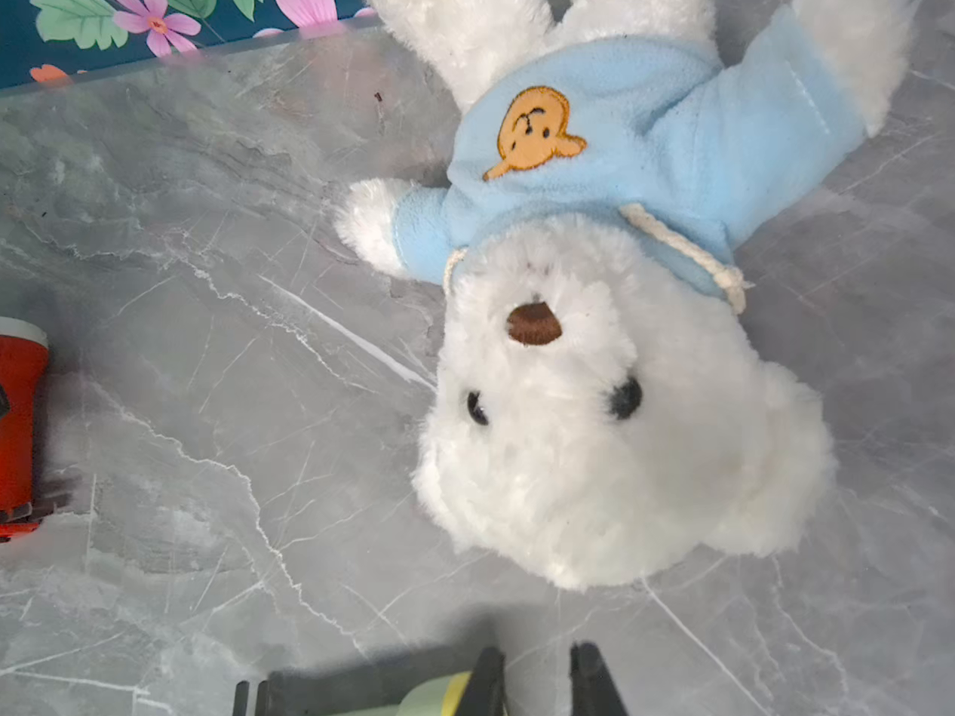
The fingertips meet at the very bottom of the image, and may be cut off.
Question: depth from camera for the stuck-out plug near 42,505
(Unit: inches) Number only.
Answer: 11.5

Question: On which side, left or right, of the fingers is the stuck-out plug near 42,505?
Answer: left

